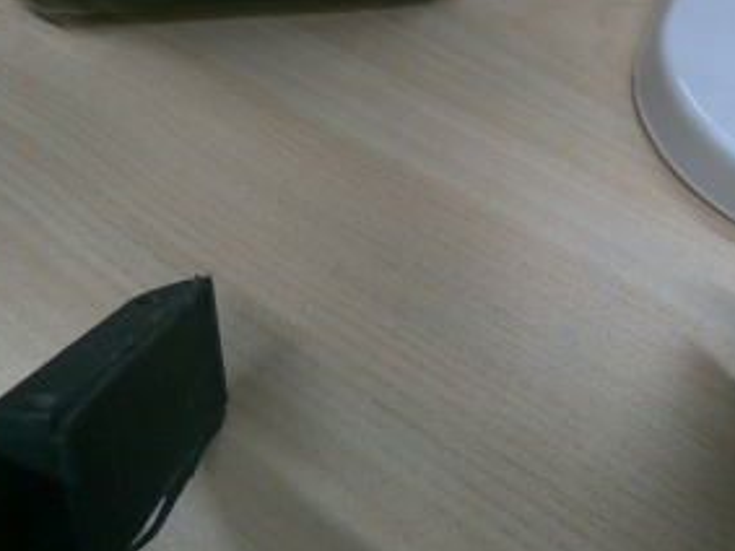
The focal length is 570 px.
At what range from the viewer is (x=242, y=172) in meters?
0.123

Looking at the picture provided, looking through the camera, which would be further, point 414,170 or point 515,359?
point 414,170

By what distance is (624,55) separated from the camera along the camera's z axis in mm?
127

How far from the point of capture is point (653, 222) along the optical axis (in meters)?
0.107

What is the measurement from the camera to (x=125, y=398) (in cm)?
6.5

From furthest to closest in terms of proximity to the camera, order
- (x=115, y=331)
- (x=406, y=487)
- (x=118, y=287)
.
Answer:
(x=118, y=287) → (x=406, y=487) → (x=115, y=331)

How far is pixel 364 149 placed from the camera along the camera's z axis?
0.123 meters

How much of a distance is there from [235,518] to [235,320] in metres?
0.034

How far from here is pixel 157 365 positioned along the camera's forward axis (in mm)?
71

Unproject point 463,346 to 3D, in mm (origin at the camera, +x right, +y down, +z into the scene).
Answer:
(17, 13, 101)

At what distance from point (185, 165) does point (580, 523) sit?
10.3cm

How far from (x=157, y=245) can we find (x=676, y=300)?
101 mm

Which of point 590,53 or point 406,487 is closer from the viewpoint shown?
point 406,487

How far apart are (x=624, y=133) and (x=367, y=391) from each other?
0.078 meters

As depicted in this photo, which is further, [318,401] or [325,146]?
[325,146]

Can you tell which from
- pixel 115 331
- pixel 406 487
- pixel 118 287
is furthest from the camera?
pixel 118 287

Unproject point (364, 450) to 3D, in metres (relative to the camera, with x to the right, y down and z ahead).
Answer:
(0.000, 0.029, 0.095)

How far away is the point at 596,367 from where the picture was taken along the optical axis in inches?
3.79

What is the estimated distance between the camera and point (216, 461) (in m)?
0.097

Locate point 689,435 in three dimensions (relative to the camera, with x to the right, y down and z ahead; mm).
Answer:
(54, 27, 89)

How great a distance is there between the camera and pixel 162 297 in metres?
0.079

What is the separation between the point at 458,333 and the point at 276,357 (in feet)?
0.108

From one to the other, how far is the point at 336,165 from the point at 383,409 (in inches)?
2.08
